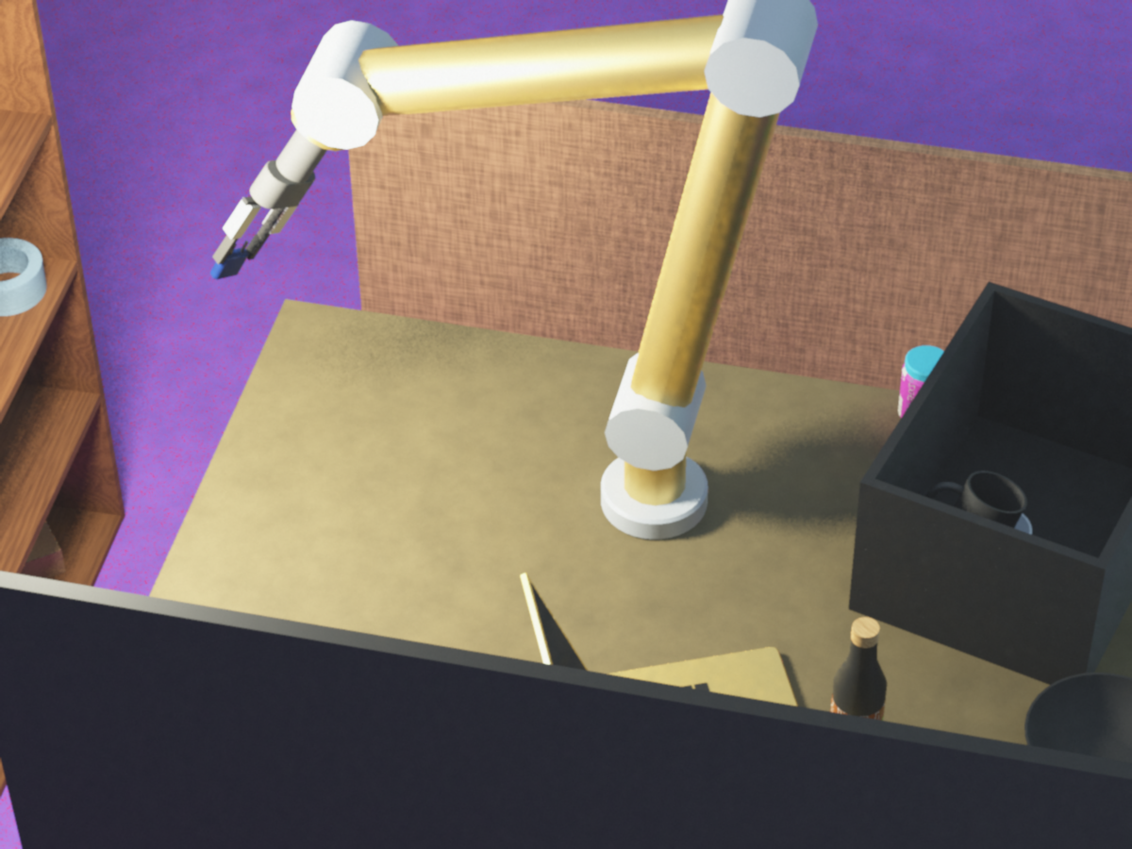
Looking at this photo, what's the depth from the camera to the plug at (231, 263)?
approximately 336 cm

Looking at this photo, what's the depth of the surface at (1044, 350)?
approximately 346 cm

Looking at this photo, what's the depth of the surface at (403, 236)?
approximately 411 cm

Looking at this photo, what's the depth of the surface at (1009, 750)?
approximately 261 cm

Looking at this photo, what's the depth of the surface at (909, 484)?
approximately 337 cm

